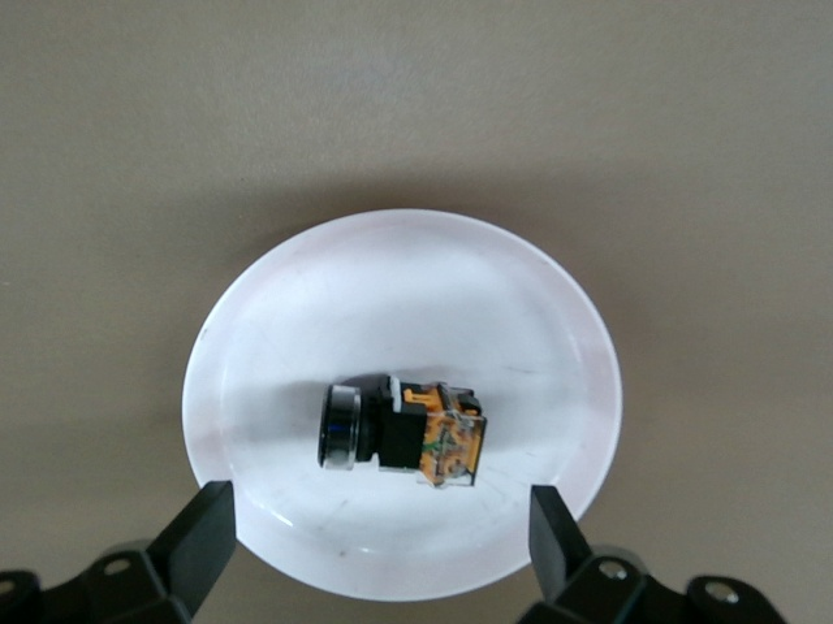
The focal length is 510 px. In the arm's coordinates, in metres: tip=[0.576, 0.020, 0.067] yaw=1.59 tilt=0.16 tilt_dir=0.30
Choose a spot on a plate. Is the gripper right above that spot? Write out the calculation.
Plate: at (418, 295)
Where the gripper would land: (387, 439)
Gap right in the image ≈ 0.015 m
Gap up in the image ≈ 0.052 m
Image right, in the arm's axes = (cos(yaw), sin(yaw)) = (cos(1.59), sin(1.59)) = (-0.019, 1.000)
Image up, in the arm's axes = (-sin(yaw), cos(yaw)) = (-1.000, -0.019)
Move = gap right * image right + gap up * image up = 0.015 * (-0.019, 1.000) + 0.052 * (-1.000, -0.019) = (-0.052, 0.014) m
Target = tip + move = (0.576, 0.020) + (-0.052, 0.014) = (0.524, 0.034) m
Distance to move = sqrt((-0.052)^2 + 0.014^2) = 0.054 m
Lined up (within 0.02 m)? 0.054 >= 0.02, so no
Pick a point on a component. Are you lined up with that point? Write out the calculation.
Component: at (426, 428)
Where the gripper would land: (387, 439)
Gap right in the image ≈ 0.016 m
Gap up in the image ≈ 0.003 m
Image right, in the arm's axes = (cos(yaw), sin(yaw)) = (cos(1.59), sin(1.59)) = (-0.019, 1.000)
Image up, in the arm's axes = (-sin(yaw), cos(yaw)) = (-1.000, -0.019)
Move = gap right * image right + gap up * image up = 0.016 * (-0.019, 1.000) + 0.003 * (-1.000, -0.019) = (-0.003, 0.016) m
Target = tip + move = (0.576, 0.020) + (-0.003, 0.016) = (0.573, 0.036) m
Distance to move = sqrt((-0.003)^2 + 0.016^2) = 0.016 m
Lined up (within 0.02 m)? 0.016 < 0.02, so yes
